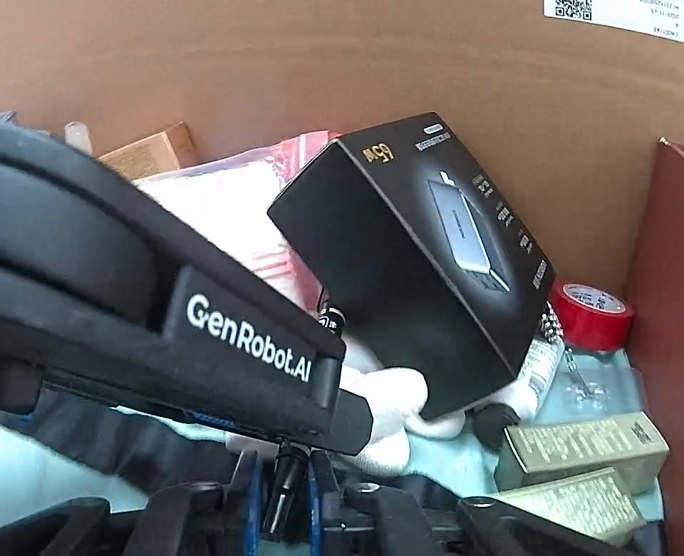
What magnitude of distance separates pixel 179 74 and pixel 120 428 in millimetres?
175

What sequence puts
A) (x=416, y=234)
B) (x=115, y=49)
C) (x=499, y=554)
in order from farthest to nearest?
1. (x=115, y=49)
2. (x=416, y=234)
3. (x=499, y=554)

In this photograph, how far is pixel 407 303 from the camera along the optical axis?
0.564 feet

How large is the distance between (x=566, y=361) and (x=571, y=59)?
5.21 inches

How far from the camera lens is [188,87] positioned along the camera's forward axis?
24.9 centimetres

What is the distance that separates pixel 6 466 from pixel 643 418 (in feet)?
0.761

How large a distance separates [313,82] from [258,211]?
70mm

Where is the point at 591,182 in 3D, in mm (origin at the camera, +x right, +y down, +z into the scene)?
(112, -45, 219)

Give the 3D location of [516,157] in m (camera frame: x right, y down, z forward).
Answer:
(0.077, -0.054, 0.223)

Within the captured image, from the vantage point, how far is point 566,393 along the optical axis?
8.07 inches

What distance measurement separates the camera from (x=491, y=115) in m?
0.216

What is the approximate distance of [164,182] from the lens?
209mm

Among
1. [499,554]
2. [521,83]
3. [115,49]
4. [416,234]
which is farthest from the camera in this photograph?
[115,49]

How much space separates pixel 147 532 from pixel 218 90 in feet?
0.722

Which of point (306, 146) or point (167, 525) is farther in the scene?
point (306, 146)

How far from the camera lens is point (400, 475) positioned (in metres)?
0.159

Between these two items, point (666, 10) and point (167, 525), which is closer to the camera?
point (167, 525)

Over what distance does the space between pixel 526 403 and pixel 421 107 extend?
0.130m

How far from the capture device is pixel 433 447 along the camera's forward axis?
17.7 cm

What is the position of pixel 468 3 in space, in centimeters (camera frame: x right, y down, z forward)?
(5.4, -11.5, 19.6)

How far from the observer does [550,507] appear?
13.0 centimetres

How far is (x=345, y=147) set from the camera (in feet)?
0.537

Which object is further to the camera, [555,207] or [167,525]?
[555,207]
